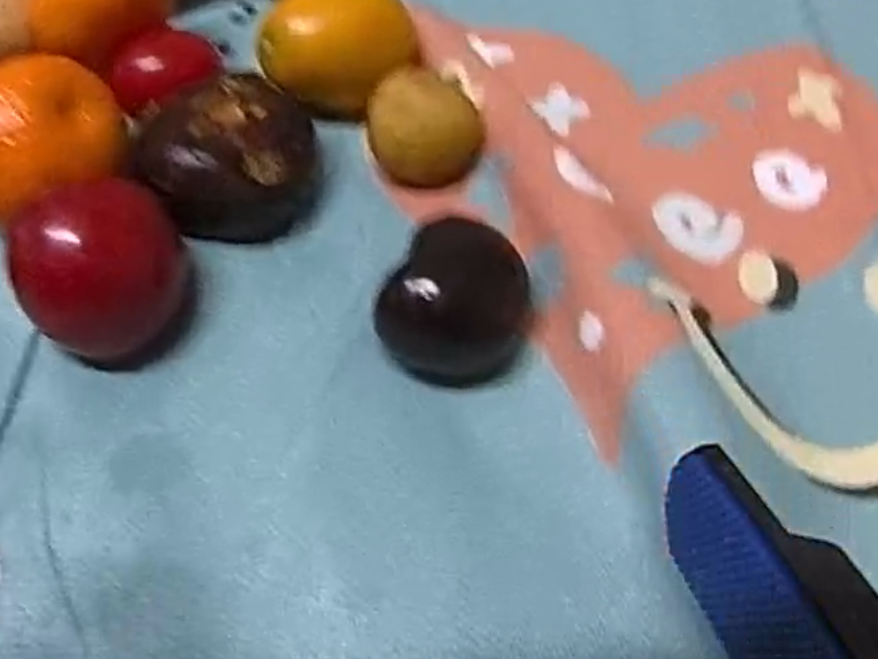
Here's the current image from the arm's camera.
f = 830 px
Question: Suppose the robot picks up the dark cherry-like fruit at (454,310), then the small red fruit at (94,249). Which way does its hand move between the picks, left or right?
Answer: left

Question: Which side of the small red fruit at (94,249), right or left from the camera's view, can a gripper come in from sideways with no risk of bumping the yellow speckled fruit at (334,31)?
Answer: left

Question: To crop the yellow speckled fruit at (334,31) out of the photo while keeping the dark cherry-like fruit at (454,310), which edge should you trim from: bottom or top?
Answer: top

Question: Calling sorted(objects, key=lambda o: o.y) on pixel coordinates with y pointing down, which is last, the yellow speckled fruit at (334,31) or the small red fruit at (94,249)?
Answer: the small red fruit

